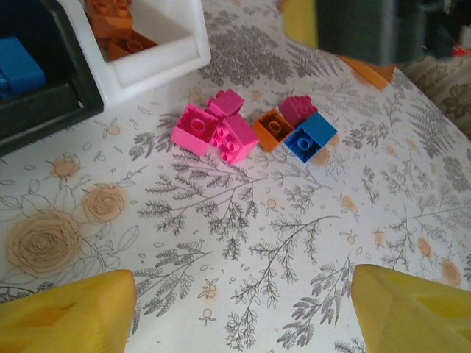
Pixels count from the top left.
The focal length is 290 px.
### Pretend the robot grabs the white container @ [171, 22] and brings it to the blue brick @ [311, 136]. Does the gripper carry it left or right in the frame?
right

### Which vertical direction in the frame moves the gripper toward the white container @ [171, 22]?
up

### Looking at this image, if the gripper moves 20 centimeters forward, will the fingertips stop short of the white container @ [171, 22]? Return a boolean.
True

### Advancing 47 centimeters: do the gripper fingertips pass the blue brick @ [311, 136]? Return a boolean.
True

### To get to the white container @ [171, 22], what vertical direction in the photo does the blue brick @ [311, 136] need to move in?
up

